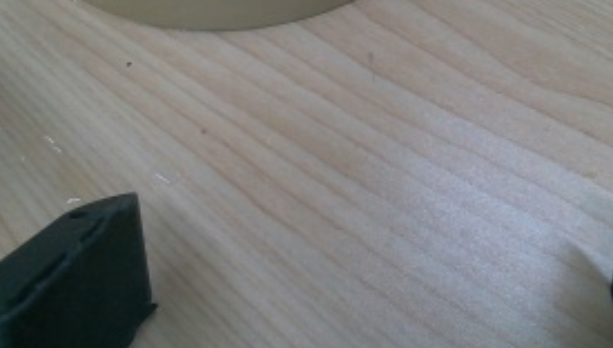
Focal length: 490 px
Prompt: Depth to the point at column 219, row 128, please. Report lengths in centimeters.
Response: 11 cm

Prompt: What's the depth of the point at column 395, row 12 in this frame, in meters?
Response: 0.13 m

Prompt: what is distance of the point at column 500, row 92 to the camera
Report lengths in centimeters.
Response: 11 cm

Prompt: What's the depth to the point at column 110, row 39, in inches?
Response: 5 in

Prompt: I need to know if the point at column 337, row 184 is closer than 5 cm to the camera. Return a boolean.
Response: false

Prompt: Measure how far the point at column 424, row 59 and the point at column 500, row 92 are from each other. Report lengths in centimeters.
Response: 2 cm

